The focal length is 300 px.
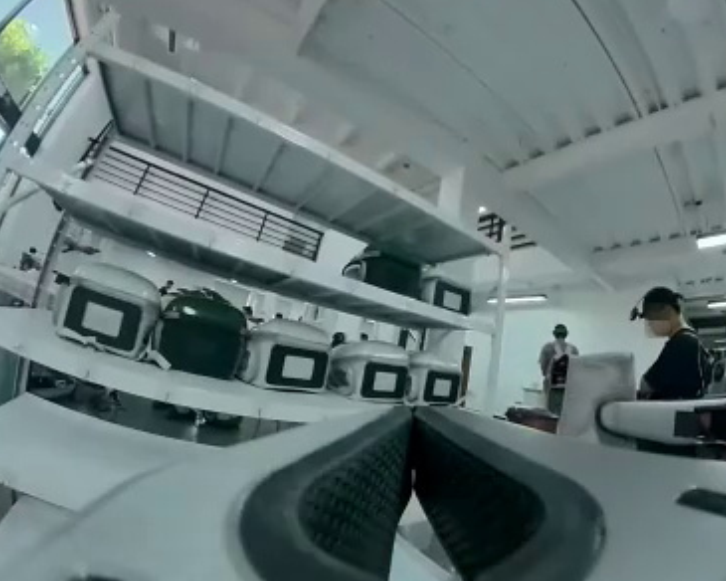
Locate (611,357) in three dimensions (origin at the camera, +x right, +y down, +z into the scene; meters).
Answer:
(0.205, 0.062, 0.199)

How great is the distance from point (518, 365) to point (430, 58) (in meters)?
4.952

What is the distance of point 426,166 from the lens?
208.6cm

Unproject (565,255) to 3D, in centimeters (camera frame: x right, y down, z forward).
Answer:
(245.5, -38.6, 311.0)

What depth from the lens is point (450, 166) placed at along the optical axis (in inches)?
82.57

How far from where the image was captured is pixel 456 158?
2.114 m

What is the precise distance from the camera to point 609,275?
3.538m

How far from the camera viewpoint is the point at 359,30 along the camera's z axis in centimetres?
140.4

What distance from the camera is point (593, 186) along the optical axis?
2110 mm

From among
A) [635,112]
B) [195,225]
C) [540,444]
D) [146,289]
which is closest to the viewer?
[540,444]

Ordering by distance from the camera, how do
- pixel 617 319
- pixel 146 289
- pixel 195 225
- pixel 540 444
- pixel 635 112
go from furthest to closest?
pixel 617 319 > pixel 635 112 > pixel 146 289 > pixel 195 225 > pixel 540 444

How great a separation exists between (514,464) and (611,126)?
8.211 ft

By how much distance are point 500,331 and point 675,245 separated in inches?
122.53

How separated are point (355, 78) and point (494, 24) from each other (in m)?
0.944

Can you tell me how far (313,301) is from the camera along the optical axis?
1.580 m

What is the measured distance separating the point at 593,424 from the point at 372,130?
6.455ft

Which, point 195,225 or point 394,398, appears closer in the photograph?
point 195,225

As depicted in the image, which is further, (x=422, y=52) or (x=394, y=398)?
(x=422, y=52)

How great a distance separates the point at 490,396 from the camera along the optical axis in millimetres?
1345

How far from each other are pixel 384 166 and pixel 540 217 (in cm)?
198.0

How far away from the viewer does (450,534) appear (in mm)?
87

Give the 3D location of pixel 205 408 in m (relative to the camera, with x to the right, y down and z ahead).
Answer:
(-0.431, 0.326, 0.771)

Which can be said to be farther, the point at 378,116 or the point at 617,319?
the point at 617,319
